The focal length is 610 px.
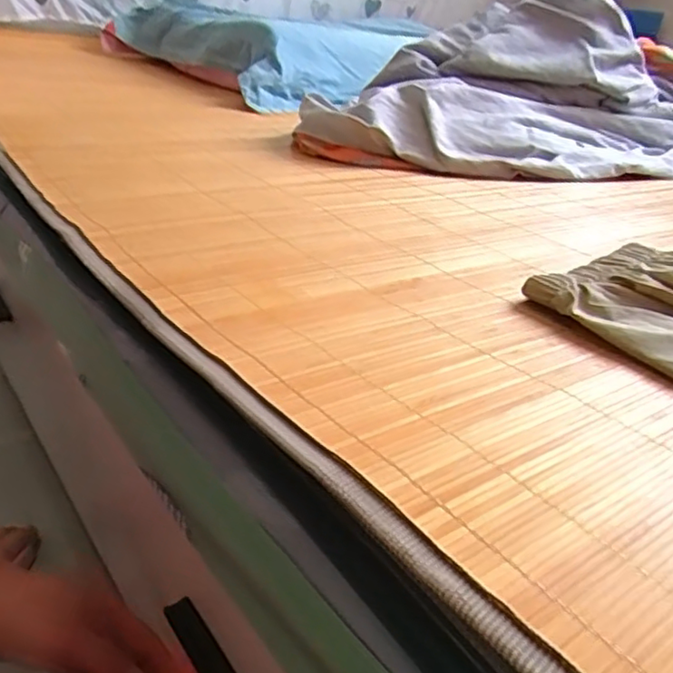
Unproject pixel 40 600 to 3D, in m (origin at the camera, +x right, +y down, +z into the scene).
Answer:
(-0.181, 0.162, 0.379)

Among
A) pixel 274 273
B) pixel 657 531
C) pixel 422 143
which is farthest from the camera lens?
pixel 422 143

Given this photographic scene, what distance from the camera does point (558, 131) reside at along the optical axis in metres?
0.675

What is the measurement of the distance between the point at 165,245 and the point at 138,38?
2.992 feet

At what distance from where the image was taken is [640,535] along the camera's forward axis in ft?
0.803

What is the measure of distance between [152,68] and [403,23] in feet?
1.891

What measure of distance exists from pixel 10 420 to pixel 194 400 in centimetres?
90.4

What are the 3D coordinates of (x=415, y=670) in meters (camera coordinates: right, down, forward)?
(0.022, 0.091, 0.160)

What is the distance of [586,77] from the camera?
0.703 metres

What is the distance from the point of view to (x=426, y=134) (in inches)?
24.11

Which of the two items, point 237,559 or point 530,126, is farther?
point 530,126

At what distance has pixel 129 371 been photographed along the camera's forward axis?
0.308 m

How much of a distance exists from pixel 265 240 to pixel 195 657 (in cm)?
25.3

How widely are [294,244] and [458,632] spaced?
0.891 ft

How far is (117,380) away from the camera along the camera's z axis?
317 mm

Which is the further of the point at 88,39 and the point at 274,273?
the point at 88,39

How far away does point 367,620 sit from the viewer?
175 mm

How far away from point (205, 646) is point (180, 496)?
0.534 feet

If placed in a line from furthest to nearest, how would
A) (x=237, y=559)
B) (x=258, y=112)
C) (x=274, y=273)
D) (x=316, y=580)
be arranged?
(x=258, y=112)
(x=274, y=273)
(x=237, y=559)
(x=316, y=580)

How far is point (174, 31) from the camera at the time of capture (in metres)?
1.079

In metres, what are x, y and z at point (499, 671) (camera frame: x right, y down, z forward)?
(0.041, 0.084, 0.145)

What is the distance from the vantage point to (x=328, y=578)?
18.9 cm

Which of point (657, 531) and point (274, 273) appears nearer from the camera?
point (657, 531)
